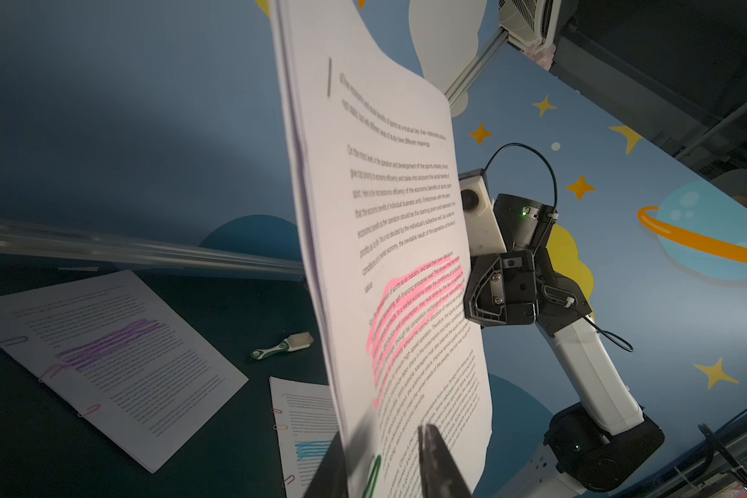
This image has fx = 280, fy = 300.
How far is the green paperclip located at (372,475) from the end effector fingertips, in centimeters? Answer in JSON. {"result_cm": 1.9}
